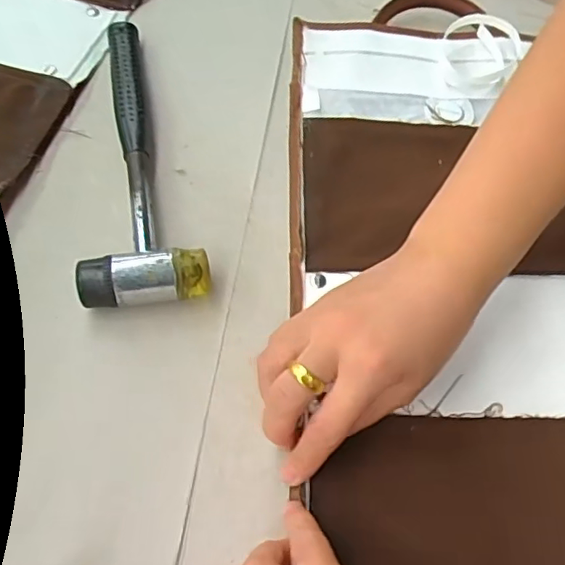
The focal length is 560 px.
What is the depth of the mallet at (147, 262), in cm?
36.2
